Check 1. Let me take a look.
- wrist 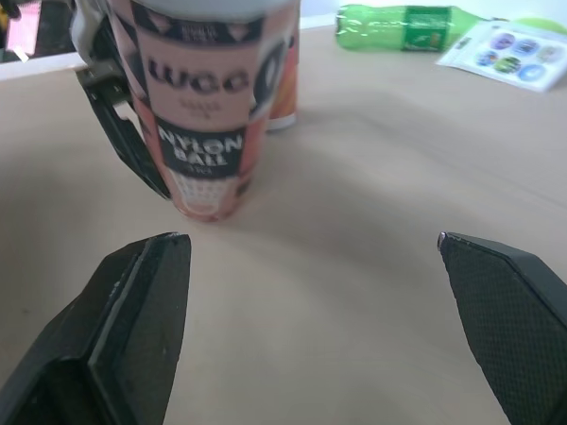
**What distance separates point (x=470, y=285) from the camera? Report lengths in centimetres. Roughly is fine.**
9 centimeters.

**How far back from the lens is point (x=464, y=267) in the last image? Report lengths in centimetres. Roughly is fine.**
Looks like 9 centimeters.

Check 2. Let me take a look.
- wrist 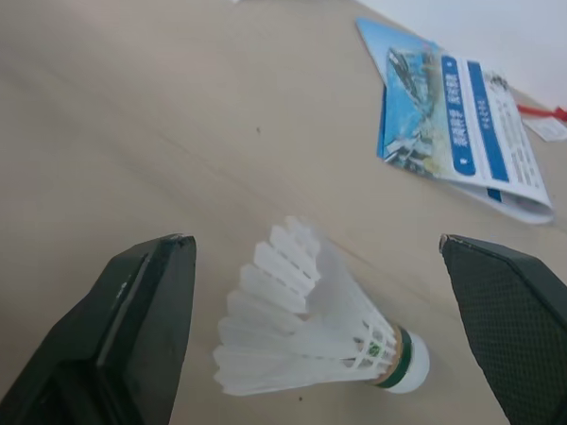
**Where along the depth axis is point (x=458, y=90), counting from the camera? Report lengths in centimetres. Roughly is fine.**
Looks like 35 centimeters.

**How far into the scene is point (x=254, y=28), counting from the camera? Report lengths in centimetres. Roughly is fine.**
Its depth is about 33 centimeters.

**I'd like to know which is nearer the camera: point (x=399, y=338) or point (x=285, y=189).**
Point (x=399, y=338) is nearer.

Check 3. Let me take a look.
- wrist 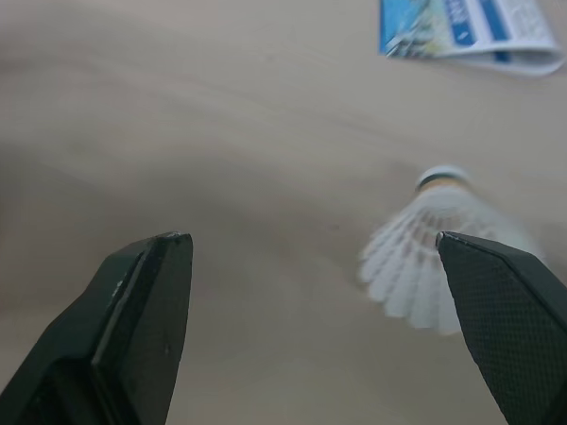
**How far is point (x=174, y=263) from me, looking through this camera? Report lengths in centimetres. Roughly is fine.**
About 8 centimeters from the camera.

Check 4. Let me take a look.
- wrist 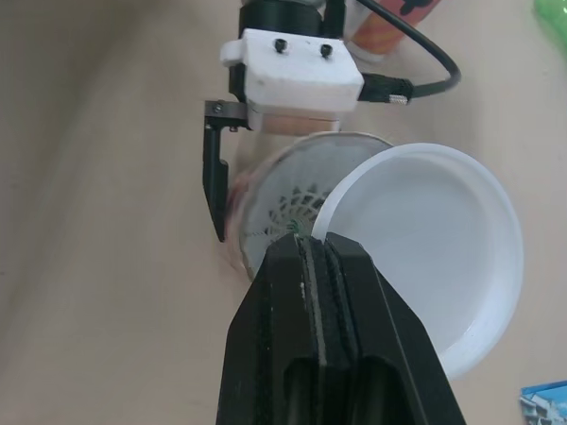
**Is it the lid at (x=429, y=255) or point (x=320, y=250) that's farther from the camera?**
The lid at (x=429, y=255), it's more distant.

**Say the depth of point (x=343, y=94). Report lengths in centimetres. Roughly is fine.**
Roughly 15 centimeters.

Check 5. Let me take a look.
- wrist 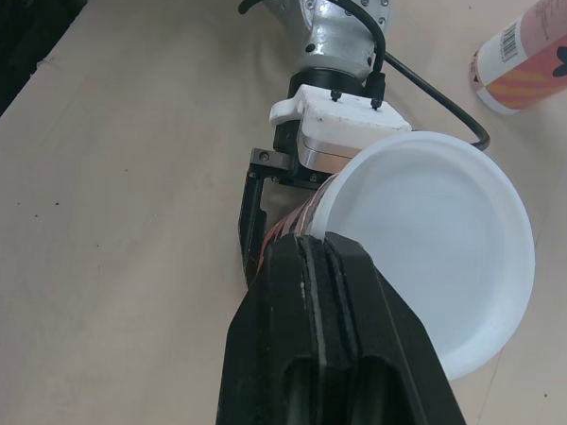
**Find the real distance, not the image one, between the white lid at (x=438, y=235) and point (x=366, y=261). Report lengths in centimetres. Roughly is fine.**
About 6 centimeters, straight-line.

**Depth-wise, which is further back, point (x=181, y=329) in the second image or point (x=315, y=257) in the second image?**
Point (x=315, y=257) in the second image lies farther out.

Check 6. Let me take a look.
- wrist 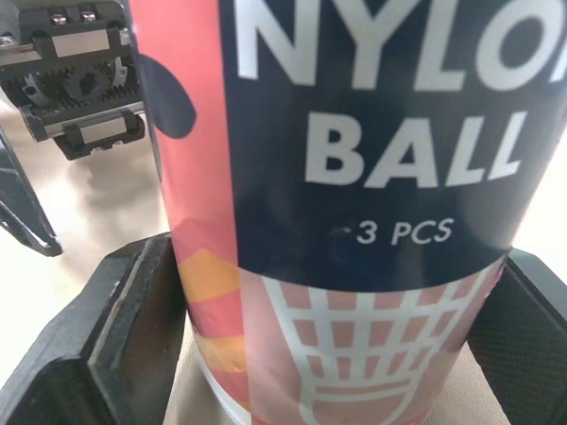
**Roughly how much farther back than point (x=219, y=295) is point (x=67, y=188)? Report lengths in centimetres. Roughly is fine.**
Roughly 10 centimeters farther from the camera.

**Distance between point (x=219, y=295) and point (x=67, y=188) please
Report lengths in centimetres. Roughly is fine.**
13 centimeters or so.

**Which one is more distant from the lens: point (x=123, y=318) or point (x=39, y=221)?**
point (x=39, y=221)

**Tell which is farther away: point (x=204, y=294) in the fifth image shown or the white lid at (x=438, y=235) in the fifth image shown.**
The more distant is point (x=204, y=294) in the fifth image shown.

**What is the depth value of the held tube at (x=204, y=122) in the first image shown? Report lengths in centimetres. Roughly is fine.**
I'd say 15 centimeters.

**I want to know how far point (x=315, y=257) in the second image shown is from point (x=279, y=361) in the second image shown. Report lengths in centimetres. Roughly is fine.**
Straight line: 5 centimeters.

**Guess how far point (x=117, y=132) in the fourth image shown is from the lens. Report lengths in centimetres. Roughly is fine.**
About 24 centimeters from the camera.

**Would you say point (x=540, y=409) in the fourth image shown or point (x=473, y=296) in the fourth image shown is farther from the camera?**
Point (x=540, y=409) in the fourth image shown, it's more distant.

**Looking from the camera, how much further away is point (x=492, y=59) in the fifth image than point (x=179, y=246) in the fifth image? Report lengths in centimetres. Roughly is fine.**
5 centimeters more distance.

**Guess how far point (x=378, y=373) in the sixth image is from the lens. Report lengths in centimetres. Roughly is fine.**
Looks like 6 centimeters.

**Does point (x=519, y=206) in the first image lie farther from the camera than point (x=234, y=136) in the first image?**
yes

